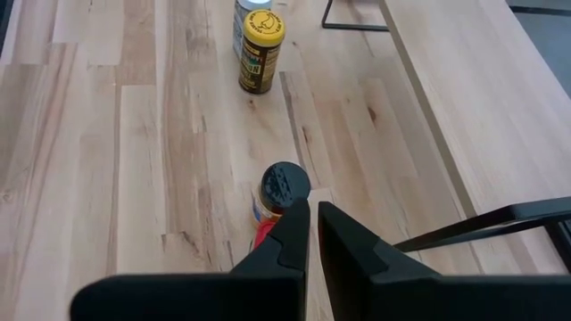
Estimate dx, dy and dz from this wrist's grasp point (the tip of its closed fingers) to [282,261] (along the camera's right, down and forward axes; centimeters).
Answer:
(-1.1, 0.3, -4.7)

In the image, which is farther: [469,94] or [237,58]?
[237,58]

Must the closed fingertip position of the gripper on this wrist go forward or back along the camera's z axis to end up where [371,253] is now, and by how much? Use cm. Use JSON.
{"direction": "back", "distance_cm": 4.3}

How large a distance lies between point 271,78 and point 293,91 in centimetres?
4.4

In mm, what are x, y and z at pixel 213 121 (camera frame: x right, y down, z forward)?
(-100, -56, 395)

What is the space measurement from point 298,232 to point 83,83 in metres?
0.426

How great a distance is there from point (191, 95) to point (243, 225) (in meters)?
0.196

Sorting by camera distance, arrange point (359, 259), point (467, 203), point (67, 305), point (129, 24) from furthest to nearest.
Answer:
1. point (129, 24)
2. point (67, 305)
3. point (467, 203)
4. point (359, 259)

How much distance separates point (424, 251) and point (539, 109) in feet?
0.693

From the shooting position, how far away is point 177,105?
1.292 ft

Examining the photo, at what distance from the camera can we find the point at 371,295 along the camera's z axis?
0.187 feet

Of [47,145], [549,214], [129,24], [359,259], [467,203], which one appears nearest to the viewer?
[359,259]

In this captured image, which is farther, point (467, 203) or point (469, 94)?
point (469, 94)

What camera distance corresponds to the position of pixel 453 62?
12.54 inches

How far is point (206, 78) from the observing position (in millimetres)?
421

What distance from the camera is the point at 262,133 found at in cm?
40.2

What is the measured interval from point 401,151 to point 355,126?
0.079 meters

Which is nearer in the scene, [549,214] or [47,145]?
[549,214]

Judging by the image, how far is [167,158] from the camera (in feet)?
1.183

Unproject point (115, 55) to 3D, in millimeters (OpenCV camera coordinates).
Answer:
(-242, -152, 407)

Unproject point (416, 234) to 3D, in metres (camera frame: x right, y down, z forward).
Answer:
(0.174, 0.096, 0.386)

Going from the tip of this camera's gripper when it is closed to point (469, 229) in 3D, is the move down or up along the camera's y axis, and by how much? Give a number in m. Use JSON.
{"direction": "down", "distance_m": 0.039}

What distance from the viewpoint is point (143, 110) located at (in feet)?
1.250

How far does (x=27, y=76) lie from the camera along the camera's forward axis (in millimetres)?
368

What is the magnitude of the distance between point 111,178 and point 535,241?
585 millimetres

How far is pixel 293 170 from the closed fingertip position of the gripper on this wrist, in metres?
0.156

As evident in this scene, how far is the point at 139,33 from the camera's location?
0.431 m
